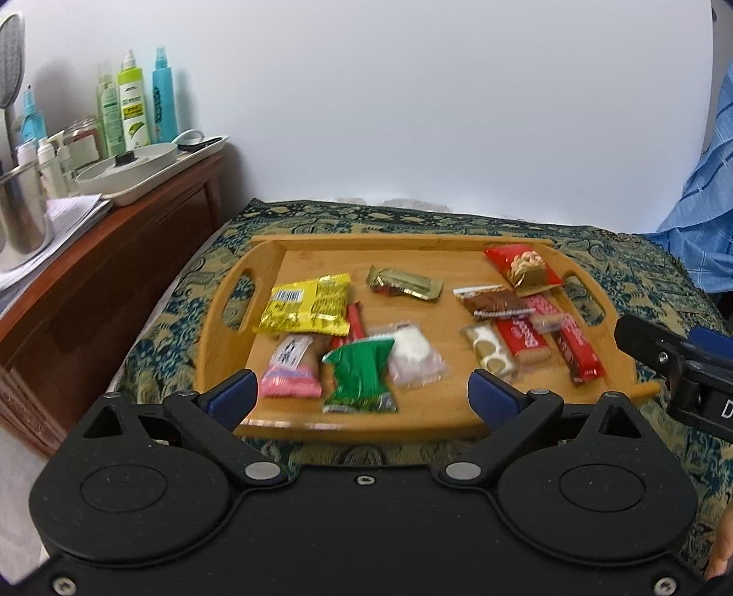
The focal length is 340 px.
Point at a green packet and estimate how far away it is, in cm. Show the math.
Location: (360, 363)
Opposite edges: (358, 340), (359, 412)
Size in pixels = sqrt((359 - 358)^2 + (412 - 340)^2) = 72 px
True size: about 4.8 cm
Depth = focal length * true size / size in pixels = 340 * 4.8 / 72 = 22.7 cm
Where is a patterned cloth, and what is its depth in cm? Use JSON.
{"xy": [642, 278], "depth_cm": 38.7}
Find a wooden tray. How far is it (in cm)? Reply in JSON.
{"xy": [436, 411], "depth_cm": 22.1}
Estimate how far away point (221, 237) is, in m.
0.491
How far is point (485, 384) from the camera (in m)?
0.120
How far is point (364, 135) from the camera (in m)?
0.553
